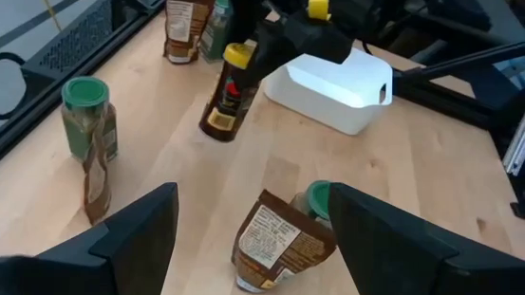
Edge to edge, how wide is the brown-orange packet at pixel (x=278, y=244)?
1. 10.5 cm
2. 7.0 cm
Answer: 2
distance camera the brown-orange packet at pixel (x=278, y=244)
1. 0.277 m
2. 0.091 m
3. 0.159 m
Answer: 1
